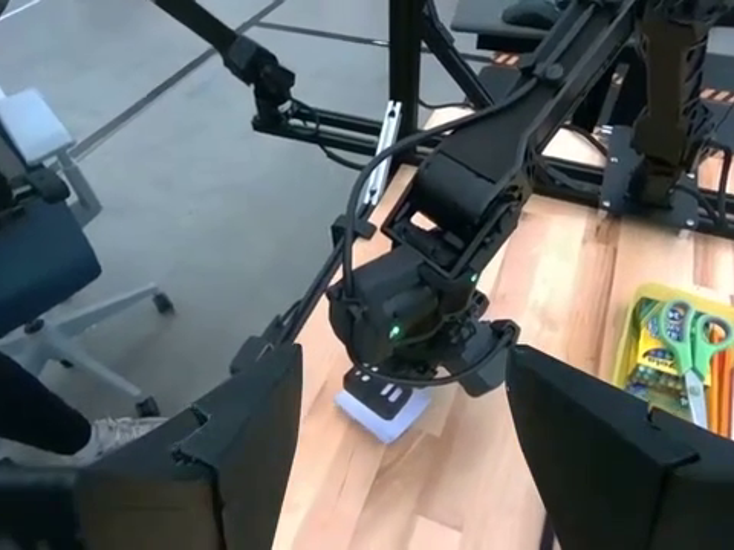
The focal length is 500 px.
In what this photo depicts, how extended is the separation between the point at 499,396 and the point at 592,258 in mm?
252

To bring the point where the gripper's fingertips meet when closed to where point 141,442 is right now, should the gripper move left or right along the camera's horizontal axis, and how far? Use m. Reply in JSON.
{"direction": "left", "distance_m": 0.039}

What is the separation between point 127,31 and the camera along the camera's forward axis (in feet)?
10.453

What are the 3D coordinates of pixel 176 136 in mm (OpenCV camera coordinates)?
(-919, -667, 2372)

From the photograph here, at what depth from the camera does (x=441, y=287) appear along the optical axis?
1.180ft

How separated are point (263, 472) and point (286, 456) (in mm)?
14

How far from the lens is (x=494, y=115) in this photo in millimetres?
351

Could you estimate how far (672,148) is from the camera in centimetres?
60.6

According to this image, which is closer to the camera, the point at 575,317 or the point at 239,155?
the point at 575,317

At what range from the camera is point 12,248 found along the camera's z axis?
110.6cm

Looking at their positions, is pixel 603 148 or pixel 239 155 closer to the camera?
pixel 603 148

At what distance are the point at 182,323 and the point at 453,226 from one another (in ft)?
4.849

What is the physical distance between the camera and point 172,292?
1739mm

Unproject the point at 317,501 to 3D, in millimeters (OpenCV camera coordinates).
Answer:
(-47, 215, 465)

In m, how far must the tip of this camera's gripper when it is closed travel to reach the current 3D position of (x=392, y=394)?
0.336

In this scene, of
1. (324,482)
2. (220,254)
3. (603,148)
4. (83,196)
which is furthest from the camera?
(220,254)

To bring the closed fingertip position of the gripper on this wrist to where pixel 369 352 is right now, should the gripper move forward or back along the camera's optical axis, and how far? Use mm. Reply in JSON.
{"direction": "forward", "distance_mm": 256}

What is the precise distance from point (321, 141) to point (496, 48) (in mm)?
446

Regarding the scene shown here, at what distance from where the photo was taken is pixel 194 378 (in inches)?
59.63

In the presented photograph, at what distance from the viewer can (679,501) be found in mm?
58

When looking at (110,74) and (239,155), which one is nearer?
(239,155)

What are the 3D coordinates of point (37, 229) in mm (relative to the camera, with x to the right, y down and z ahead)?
(-772, -106, 1142)

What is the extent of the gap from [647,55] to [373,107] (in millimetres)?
2075

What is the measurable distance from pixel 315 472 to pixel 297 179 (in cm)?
176.6

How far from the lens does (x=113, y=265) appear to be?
1829 mm

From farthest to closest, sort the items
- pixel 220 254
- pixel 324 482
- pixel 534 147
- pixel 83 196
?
pixel 220 254
pixel 83 196
pixel 324 482
pixel 534 147

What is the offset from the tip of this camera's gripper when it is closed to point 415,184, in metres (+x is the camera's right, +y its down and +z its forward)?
(0.026, -0.085, 0.252)
